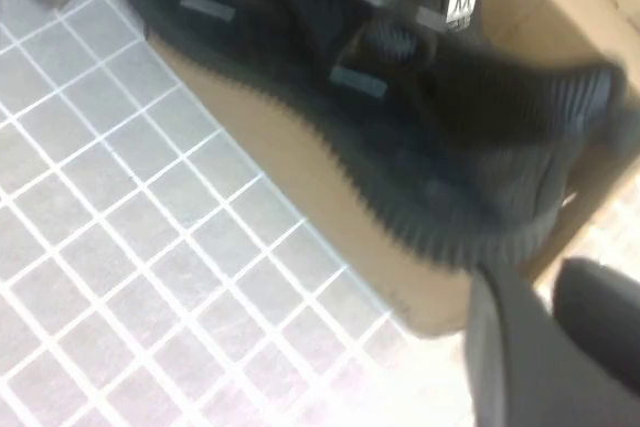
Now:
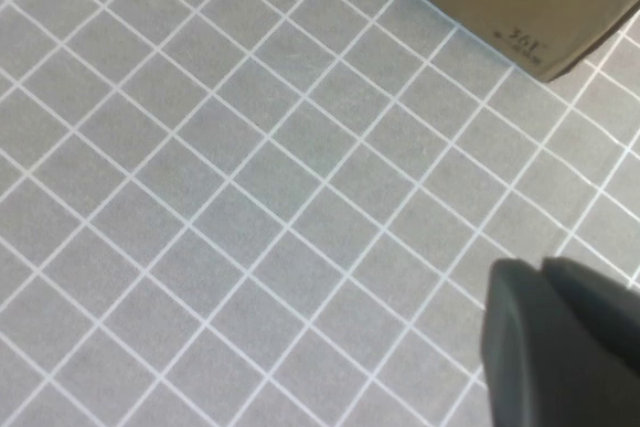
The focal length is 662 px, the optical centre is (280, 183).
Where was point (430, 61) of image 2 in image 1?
[315, 297]
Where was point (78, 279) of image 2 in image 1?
out of view
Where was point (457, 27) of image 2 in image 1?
[343, 268]
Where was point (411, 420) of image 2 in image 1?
out of view
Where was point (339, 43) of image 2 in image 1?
[231, 269]
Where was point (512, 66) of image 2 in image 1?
[386, 315]
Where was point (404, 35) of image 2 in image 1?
[293, 269]
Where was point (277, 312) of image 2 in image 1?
out of view
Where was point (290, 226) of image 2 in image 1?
out of view
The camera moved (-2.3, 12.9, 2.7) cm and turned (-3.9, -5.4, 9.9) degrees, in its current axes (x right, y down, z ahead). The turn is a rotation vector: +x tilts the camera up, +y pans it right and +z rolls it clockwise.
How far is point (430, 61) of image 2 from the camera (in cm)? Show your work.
Match in image 1: (315, 297)
Lens distortion: small
Without the rotation = (315, 297) rotated by (3.9, 5.4, -9.9) degrees = (393, 239)
Disparity in y = 239 − 61 = 178 px
Pixels from centre = 239 − 183 = 56 px
Depth = (focal length × move down − pixels from centre × move ahead) ÷ disparity = (662 × 12.9 − 56 × 2.7) ÷ 178 = (8539.8 − 151.2) ÷ 178 = 8388.6 ÷ 178 = 47.1 cm
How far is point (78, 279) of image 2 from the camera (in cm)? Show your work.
Match in image 1: out of view, so can't triangulate
Estimated depth ≈ 39.7 cm
